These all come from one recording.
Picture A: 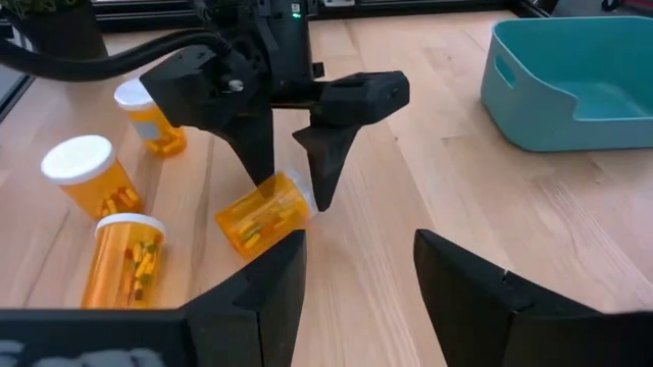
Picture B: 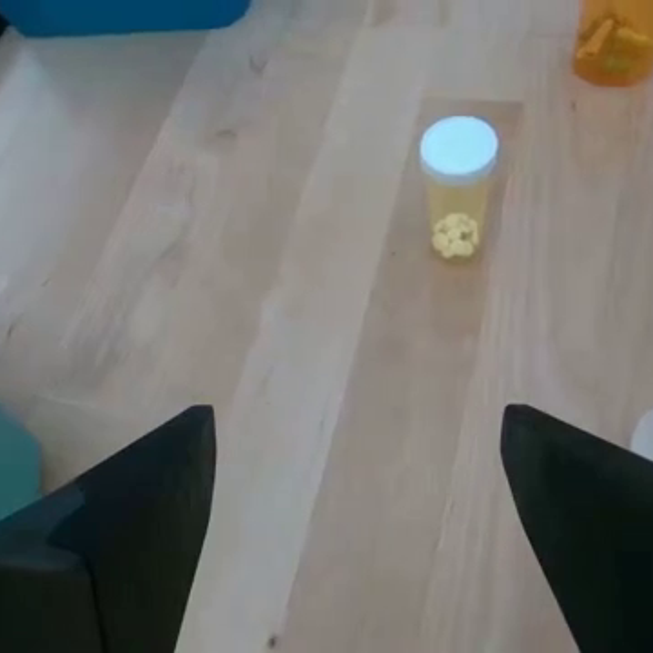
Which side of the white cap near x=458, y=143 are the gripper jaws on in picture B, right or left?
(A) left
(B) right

(A)

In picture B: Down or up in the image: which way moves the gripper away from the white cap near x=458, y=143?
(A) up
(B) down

(B)

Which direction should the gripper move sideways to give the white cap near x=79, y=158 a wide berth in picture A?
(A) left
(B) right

(B)

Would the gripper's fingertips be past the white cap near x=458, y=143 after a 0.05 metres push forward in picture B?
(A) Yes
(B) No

(B)

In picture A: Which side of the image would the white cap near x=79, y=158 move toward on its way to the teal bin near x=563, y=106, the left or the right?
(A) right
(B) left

(A)

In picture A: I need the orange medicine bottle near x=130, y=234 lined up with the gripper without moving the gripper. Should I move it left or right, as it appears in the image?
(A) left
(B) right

(B)

